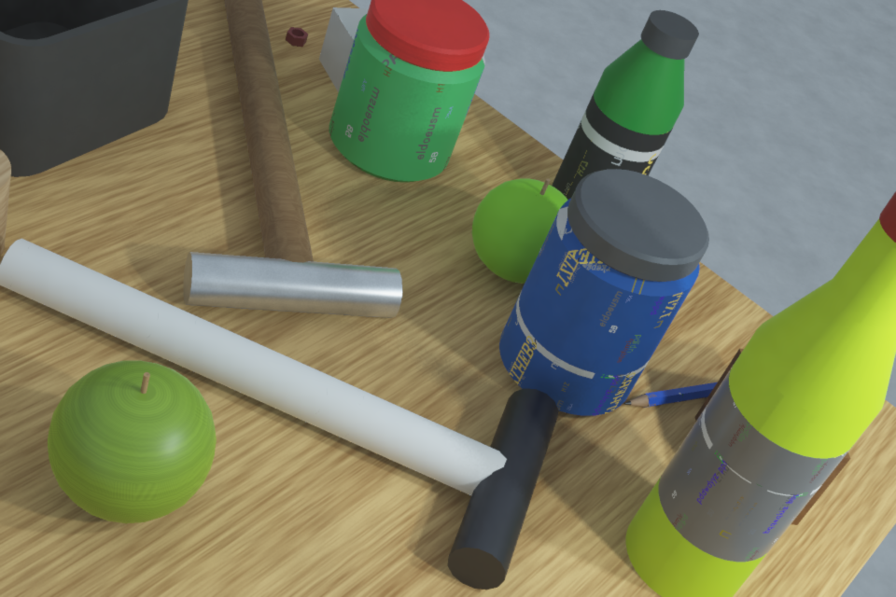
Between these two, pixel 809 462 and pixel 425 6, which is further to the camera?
pixel 425 6

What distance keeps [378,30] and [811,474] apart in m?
0.348

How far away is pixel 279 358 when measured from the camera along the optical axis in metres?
0.592

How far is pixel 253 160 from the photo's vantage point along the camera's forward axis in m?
0.710

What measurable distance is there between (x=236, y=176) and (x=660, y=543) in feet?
1.054

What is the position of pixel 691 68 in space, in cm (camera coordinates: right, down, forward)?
(47.2, -44.6, 241.7)

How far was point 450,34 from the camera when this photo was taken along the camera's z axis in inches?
28.11

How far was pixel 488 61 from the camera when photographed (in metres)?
2.206

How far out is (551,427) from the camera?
620 millimetres

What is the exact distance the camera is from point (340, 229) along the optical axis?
2.345 feet

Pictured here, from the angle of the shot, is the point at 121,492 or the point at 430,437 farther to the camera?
the point at 430,437

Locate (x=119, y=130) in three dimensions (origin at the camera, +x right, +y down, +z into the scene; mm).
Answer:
(-187, -96, 709)

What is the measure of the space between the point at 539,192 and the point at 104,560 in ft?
1.037

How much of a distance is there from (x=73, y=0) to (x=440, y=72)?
9.21 inches

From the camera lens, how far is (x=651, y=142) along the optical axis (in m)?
0.730

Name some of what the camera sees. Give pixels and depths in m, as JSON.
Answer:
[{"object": "nut", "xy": [296, 36], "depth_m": 0.836}, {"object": "bottle", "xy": [632, 104], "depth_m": 0.713}]

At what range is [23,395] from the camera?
56.3 cm

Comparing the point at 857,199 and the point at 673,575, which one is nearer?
the point at 673,575
